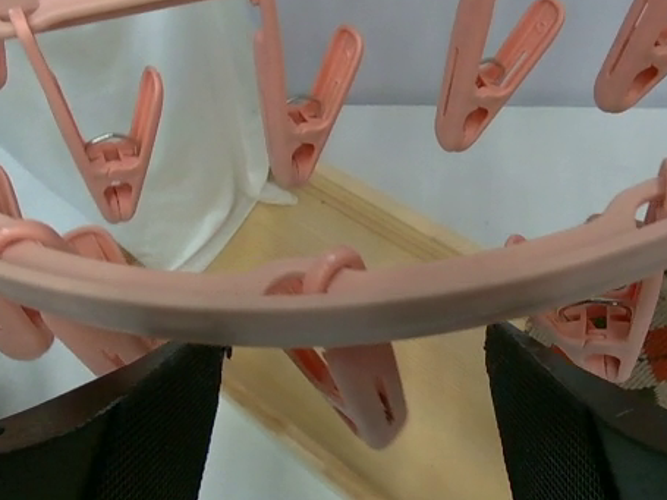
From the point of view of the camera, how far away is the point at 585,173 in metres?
0.60

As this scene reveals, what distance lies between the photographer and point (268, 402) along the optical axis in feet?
1.51

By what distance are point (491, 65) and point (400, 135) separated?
1.573 feet

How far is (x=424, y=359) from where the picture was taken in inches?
19.89

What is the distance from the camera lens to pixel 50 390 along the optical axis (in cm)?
54.7

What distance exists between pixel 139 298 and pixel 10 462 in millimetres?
43

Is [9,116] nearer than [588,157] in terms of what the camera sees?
Yes

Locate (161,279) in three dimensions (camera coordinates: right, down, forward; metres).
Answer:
(-0.031, 0.005, 0.104)

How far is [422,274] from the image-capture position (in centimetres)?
9.5

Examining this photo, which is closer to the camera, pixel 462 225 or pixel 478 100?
pixel 478 100

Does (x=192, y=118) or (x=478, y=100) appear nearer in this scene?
(x=478, y=100)

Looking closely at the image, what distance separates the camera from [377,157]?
25.78 inches

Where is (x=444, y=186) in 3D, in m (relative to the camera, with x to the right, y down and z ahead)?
(0.121, -0.068, 0.617)

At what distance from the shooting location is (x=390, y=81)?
68.5 centimetres

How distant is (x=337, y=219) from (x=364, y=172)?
0.239ft

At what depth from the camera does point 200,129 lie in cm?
50.6

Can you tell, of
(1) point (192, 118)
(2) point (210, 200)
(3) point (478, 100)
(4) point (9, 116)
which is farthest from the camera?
(2) point (210, 200)

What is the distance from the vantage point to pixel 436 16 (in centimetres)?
60.6

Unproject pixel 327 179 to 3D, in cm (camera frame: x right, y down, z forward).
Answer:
(-0.5, -7.2, 59.0)

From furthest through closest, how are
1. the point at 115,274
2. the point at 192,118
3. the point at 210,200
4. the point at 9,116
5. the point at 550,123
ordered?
the point at 550,123 > the point at 210,200 > the point at 192,118 > the point at 9,116 > the point at 115,274

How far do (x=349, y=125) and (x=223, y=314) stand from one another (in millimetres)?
614

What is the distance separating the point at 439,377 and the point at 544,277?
0.41 m

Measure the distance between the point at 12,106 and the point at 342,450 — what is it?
1.184ft
